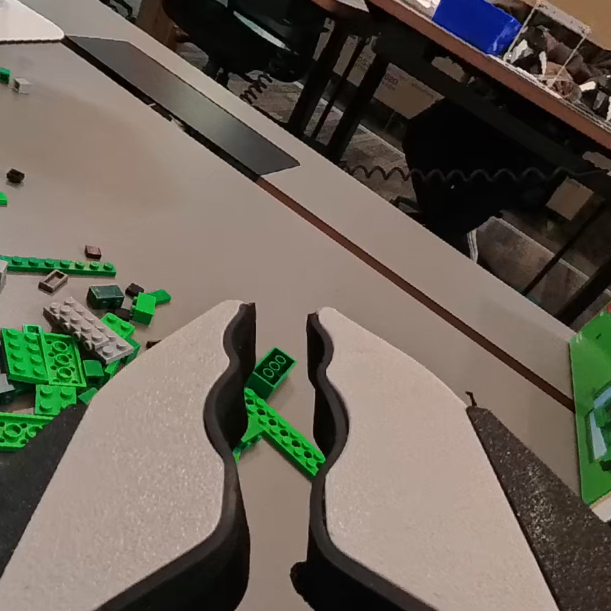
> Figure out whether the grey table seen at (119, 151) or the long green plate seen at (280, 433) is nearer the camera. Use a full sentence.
Of the long green plate seen at (280, 433) and the grey table seen at (119, 151), the camera is closer to the long green plate.
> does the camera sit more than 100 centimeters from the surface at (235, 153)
no
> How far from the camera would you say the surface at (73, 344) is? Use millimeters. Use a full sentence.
The distance between the lens and the surface at (73, 344) is 252 millimeters.
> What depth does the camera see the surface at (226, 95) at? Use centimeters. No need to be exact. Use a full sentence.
The surface at (226, 95) is at a depth of 67 centimeters.
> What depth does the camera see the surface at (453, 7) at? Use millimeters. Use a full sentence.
The surface at (453, 7) has a depth from the camera of 1657 millimeters.
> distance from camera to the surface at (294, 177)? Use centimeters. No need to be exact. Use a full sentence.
The surface at (294, 177) has a depth from the camera of 57 centimeters.
